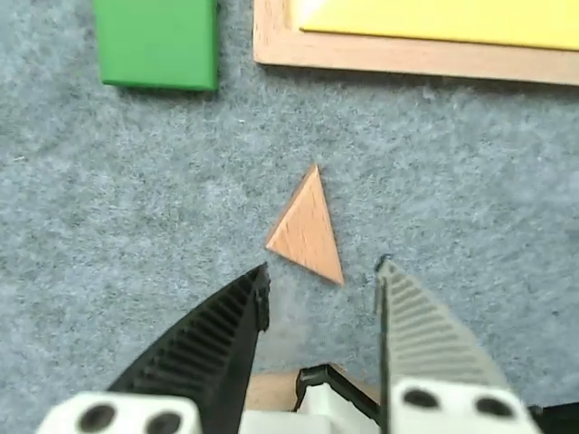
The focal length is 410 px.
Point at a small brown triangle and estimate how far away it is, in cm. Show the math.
Location: (300, 237)
Opposite edges: (267, 238), (330, 223)
Size in the image = √((330 - 267)² + (238 - 223)²) = 65 px
Actual size ≈ 2.4 cm
Depth = focal length × actual size / size in the image = 410 × 2.4 / 65 = 15.1 cm
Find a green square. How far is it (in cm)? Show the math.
Location: (156, 42)
Opposite edges: (99, 45), (216, 45)
Size in the image = 216 - 99 = 117 px
Actual size ≈ 3.5 cm
Depth = focal length × actual size / size in the image = 410 × 3.5 / 117 = 12.3 cm
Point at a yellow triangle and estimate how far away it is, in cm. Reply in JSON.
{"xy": [545, 24], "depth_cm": 11.9}
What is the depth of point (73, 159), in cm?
14.4
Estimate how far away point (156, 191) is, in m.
0.148
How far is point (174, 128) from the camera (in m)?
0.140
